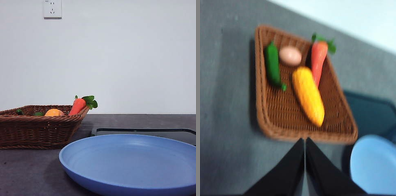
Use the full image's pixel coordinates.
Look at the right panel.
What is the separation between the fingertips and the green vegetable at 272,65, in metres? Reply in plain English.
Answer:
0.305 metres from the fingertips.
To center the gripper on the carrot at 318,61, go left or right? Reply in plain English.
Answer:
It's right for the carrot at 318,61.
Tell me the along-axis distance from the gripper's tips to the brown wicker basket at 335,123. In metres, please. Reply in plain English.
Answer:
0.247 metres along the approach axis.
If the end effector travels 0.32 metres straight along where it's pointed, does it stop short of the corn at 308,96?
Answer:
No.
